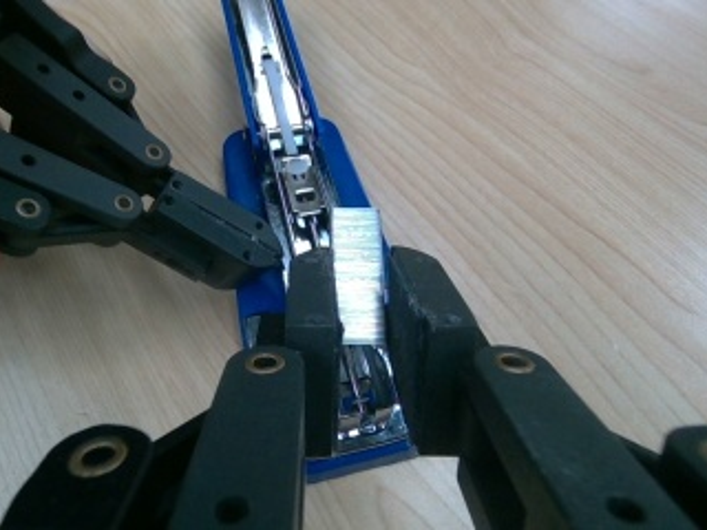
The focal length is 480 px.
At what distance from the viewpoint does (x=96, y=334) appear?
0.159m

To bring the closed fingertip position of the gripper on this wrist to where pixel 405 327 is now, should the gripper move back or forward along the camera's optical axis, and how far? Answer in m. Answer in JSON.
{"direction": "back", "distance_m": 0.030}

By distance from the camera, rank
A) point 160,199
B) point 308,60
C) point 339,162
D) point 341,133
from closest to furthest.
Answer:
point 160,199
point 339,162
point 341,133
point 308,60

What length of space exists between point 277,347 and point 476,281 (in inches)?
4.82

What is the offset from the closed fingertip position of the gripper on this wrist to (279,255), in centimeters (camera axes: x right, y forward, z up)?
(-2.4, 3.4, 0.9)

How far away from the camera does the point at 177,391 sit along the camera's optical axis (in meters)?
0.152

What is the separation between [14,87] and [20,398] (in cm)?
9.6

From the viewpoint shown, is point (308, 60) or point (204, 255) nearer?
point (204, 255)

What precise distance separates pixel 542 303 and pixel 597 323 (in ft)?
0.064

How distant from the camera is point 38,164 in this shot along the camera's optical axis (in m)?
0.110

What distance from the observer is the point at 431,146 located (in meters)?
0.210

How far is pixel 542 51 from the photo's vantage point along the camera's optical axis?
0.246 meters

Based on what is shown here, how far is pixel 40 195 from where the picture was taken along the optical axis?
10.8cm

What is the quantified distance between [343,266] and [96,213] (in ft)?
0.222

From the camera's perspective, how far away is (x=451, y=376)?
7.5cm

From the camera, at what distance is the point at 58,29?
0.393 ft

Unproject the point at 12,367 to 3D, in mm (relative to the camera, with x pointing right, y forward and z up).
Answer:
(-113, 151, -34)

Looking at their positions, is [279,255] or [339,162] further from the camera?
[339,162]

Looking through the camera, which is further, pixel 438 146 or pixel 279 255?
pixel 438 146

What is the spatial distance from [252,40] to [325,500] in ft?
0.548

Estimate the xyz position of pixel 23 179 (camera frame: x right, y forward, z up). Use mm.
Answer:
(-78, 107, 20)

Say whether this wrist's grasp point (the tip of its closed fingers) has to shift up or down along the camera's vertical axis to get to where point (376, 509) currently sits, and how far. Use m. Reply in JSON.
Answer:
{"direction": "down", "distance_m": 0.065}

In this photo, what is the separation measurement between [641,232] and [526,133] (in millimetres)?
63

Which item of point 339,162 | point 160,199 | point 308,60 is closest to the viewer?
point 160,199

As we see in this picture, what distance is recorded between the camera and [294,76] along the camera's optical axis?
18.0 centimetres

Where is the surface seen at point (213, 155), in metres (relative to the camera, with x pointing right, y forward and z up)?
(-0.060, 0.200, 0.046)

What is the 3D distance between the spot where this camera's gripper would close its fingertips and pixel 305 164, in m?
0.063
